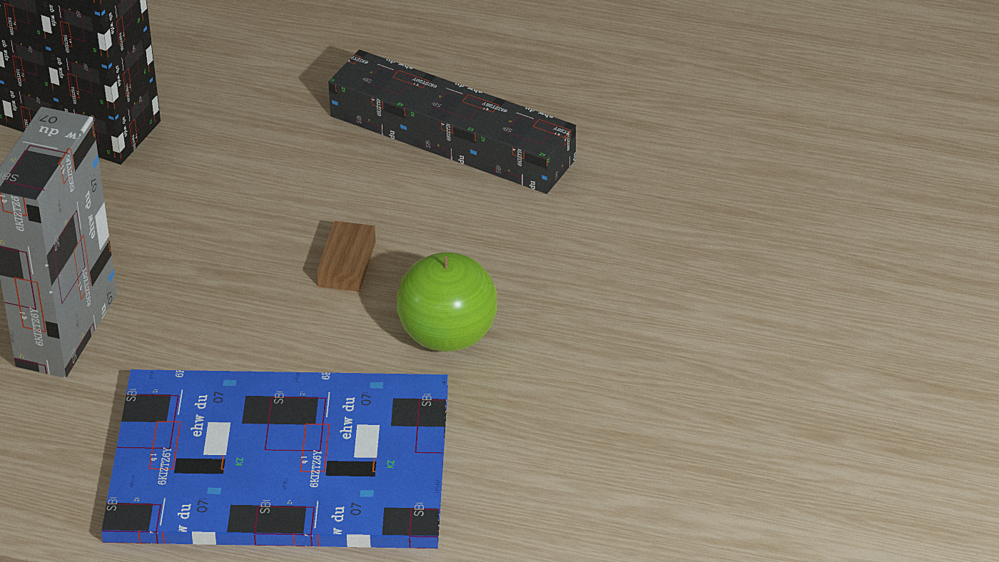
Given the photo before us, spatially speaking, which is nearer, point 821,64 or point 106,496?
point 106,496

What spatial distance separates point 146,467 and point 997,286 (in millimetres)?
645

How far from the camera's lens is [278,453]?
194.6 centimetres

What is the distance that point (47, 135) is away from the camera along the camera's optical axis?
195.2 cm

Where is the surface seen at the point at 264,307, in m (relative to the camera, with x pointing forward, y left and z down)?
(2.072, 0.174, 0.020)

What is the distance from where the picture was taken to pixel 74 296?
78.81 inches

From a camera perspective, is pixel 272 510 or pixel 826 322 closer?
pixel 272 510

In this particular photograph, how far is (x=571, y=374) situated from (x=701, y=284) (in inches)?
5.40

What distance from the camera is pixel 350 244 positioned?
6.880ft

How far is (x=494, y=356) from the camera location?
203.2 cm

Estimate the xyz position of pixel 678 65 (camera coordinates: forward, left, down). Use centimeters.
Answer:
(228.0, -14.6, -17.6)

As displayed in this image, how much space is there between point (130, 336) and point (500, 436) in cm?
29.0

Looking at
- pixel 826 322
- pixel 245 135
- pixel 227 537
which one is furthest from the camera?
pixel 245 135

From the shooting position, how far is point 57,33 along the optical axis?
2.128m

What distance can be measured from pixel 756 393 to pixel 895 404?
10.0 centimetres

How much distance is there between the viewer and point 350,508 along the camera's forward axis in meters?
1.908

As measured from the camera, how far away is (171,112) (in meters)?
2.240
